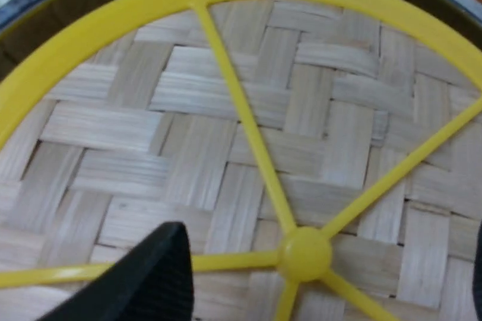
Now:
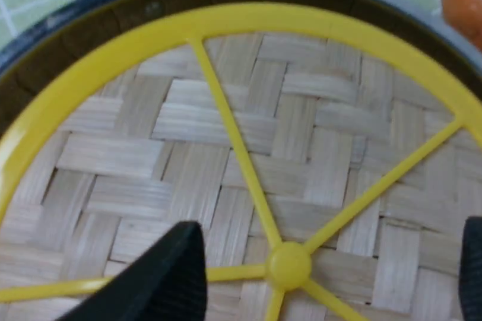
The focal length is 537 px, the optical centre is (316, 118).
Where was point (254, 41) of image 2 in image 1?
[264, 8]
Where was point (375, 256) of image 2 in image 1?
[400, 244]
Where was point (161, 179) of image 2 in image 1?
[159, 154]
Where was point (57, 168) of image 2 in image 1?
[41, 140]
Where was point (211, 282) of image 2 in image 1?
[213, 272]
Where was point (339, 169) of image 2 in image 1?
[357, 144]
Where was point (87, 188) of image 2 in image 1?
[74, 163]
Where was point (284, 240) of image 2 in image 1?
[298, 224]
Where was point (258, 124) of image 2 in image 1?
[268, 96]
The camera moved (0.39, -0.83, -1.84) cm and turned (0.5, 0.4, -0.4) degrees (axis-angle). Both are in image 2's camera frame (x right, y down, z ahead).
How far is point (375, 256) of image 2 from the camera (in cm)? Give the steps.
Same point in image 1: (400, 244)
Lens distortion: small
Without the rotation = (400, 244) rotated by (-0.5, -0.4, 0.4) degrees = (395, 249)
Disparity in x = 395 - 375 = 20 px
Pixels from centre = 395 - 316 = 79 px
Depth = (focal length * move right - pixels from centre * move ahead) / disparity = (537 * 0.39 - 79 * (-1.84)) / 20 = (209.43 - (-145.36)) / 20 = 354.79 / 20 = 17.7 cm
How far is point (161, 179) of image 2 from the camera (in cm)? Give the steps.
Same point in image 1: (159, 154)
Lens distortion: small
Without the rotation = (159, 154) rotated by (-0.5, -0.4, 0.4) degrees = (155, 158)
Disparity in y = 158 - 179 = -21 px
Pixels from centre = 158 - 118 = 40 px
Depth = (focal length * move down - pixels from centre * move ahead) / disparity = (537 * (-0.83) - 40 * (-1.84)) / (-21) = (-445.71 - (-73.6)) / (-21) = -372.11 / (-21) = 17.7 cm
